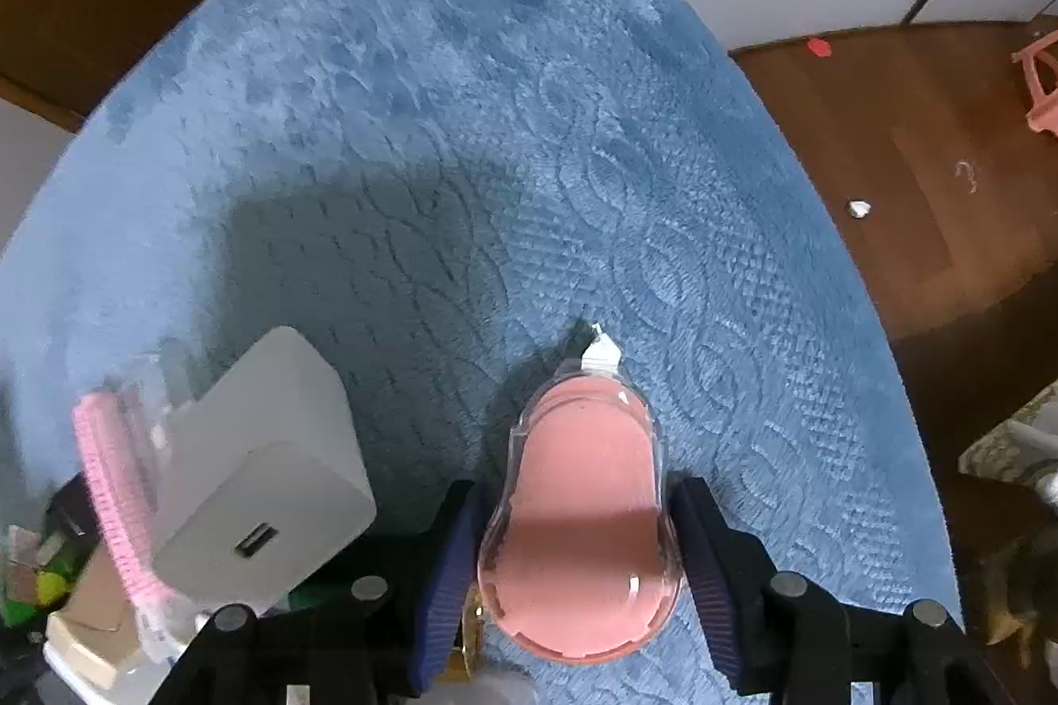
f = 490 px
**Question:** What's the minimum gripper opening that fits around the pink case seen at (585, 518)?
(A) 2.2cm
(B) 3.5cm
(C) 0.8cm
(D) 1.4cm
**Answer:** (B) 3.5cm

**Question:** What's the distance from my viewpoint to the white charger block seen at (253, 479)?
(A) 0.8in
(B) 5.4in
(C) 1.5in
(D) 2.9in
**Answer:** (D) 2.9in

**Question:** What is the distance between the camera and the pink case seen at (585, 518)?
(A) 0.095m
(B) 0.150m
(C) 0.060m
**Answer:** (A) 0.095m

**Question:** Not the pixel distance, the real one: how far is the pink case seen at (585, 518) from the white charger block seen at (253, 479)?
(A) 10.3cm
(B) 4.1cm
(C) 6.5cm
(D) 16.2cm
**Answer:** (C) 6.5cm

